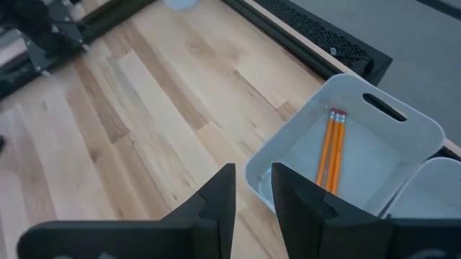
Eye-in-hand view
**Is the white bin seen at column 390, row 144 less than 60 centimeters from the gripper's fingertips?**
yes

